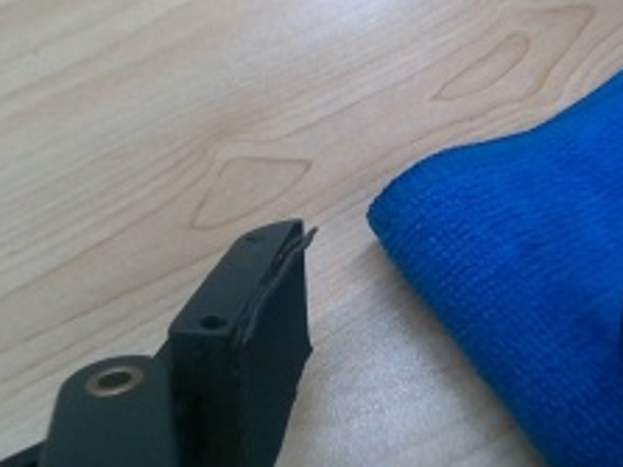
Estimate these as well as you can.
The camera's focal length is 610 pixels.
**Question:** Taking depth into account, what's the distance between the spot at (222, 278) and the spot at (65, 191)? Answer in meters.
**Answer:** 0.078

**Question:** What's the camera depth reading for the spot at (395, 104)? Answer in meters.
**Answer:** 0.155

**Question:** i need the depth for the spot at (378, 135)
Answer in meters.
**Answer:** 0.151

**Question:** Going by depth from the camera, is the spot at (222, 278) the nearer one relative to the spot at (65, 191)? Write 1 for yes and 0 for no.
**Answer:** 1

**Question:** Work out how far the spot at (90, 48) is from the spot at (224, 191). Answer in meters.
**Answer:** 0.058

